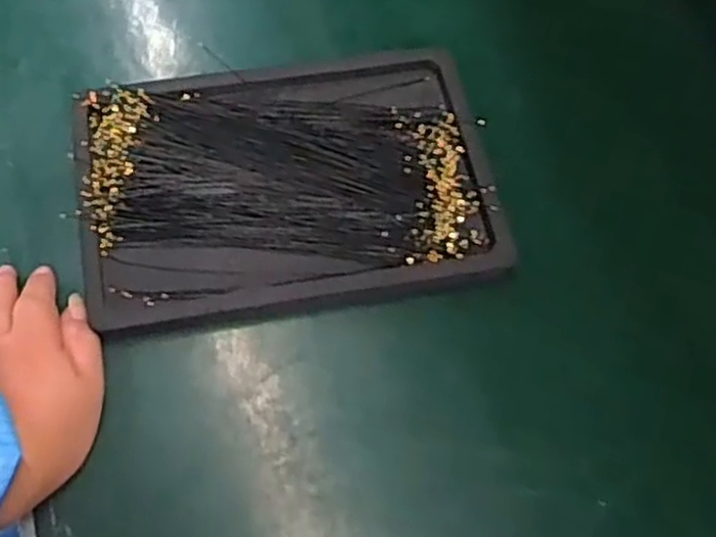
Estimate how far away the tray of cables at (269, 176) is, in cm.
47.6
